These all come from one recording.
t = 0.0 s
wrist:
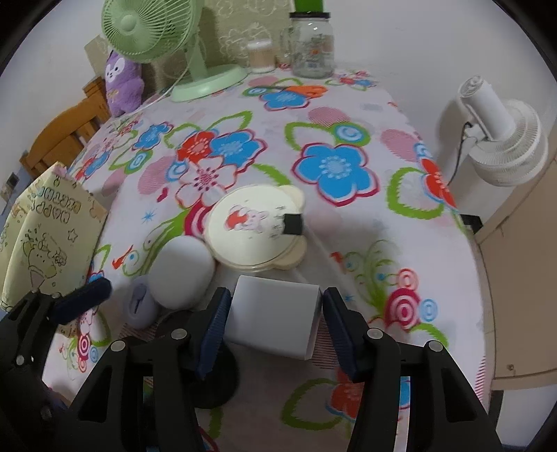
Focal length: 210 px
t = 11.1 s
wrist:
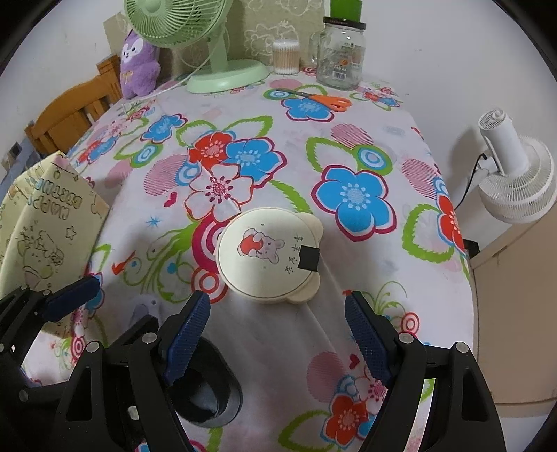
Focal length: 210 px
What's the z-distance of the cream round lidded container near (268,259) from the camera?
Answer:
15 cm
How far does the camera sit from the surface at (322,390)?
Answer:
11 cm
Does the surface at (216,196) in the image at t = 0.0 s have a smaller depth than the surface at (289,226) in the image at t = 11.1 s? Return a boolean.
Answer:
False
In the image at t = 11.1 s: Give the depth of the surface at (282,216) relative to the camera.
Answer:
16 cm
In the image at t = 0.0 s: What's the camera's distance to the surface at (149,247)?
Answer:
17 cm
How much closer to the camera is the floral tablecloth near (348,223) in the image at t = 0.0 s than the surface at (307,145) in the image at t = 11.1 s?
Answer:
6 cm
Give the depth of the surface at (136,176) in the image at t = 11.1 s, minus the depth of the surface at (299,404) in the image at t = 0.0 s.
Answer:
11 cm
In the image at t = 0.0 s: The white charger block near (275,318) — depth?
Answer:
10 cm
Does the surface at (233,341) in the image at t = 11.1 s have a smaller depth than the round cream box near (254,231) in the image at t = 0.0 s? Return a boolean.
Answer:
True
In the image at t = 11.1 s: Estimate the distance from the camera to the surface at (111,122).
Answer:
31 cm
